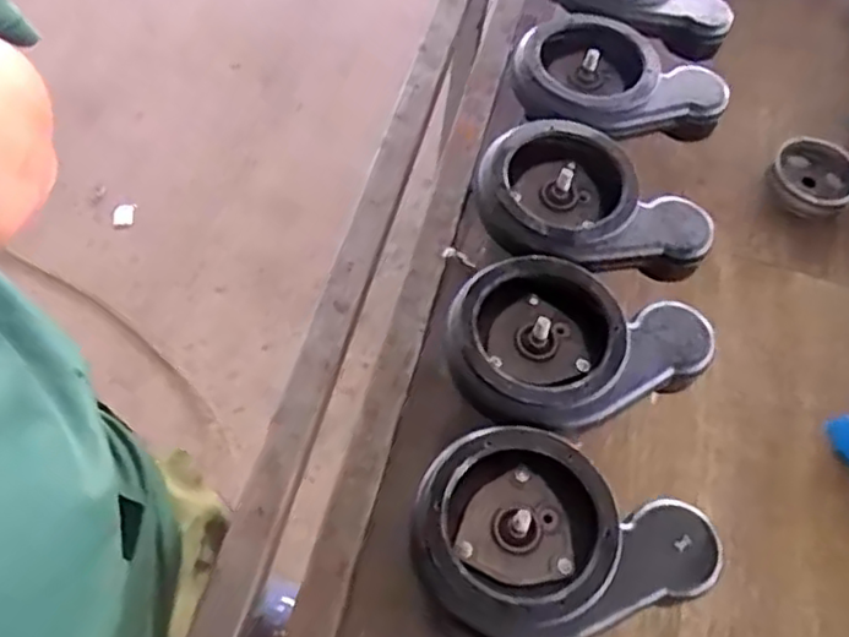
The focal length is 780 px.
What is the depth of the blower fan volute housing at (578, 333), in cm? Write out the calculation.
Endpoints: (451, 300), (687, 387)
Actual size ≈ 16.1 cm
Size in the image = √((687 − 451)² + (387 − 300)²) = 252 px
Depth = focal length × actual size ÷ size in the image = 780 × 16.1 ÷ 252 = 49.8 cm
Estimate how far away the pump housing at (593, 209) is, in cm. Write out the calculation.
Endpoints: (474, 175), (713, 229)
Actual size ≈ 18.1 cm
Size in the image = √((713 − 474)² + (229 − 175)²) = 245 px
Depth = focal length × actual size ÷ size in the image = 780 × 18.1 ÷ 245 = 57.6 cm
